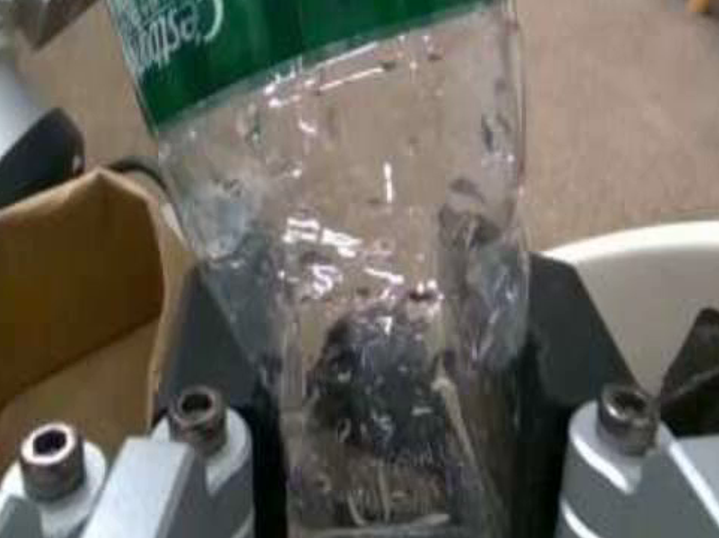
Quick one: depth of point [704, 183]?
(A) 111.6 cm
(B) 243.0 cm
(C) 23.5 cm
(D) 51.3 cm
A
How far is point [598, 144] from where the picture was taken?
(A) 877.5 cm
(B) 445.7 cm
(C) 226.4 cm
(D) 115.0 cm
D
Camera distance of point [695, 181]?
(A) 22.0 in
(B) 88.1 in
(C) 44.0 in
C
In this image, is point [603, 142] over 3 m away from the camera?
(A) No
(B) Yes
A
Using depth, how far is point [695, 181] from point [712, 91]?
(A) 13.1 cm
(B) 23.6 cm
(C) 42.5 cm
B
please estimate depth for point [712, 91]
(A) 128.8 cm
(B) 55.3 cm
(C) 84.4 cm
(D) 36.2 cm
A
